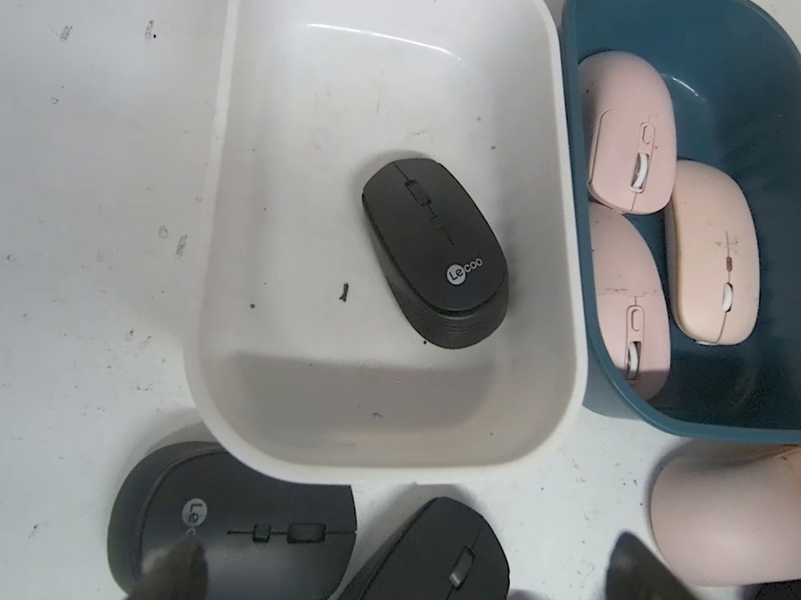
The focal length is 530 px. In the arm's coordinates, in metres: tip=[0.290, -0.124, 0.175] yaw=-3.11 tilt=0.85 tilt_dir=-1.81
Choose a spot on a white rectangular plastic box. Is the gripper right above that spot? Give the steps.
White rectangular plastic box: at (388, 24)
Where the gripper would land: (307, 502)
Error right in the image ≈ 0.035 m
Error up in the image ≈ 0.246 m
Image right, in the arm's axes = (cos(yaw), sin(yaw)) = (cos(-3.11), sin(-3.11)) = (-1.000, -0.032)
Image up, in the arm's axes = (-sin(yaw), cos(yaw)) = (0.032, -1.000)
Move = error right * image right + error up * image up = 0.035 * (-1.000, -0.032) + 0.246 * (0.032, -1.000) = (-0.027, -0.247) m
Target = tip + move = (0.290, -0.124) + (-0.027, -0.247) = (0.263, -0.371) m
Length of the move = sqrt((-0.027)^2 + (-0.247)^2) = 0.248 m
Lined up (within 0.02 m)? 0.248 >= 0.02, so no
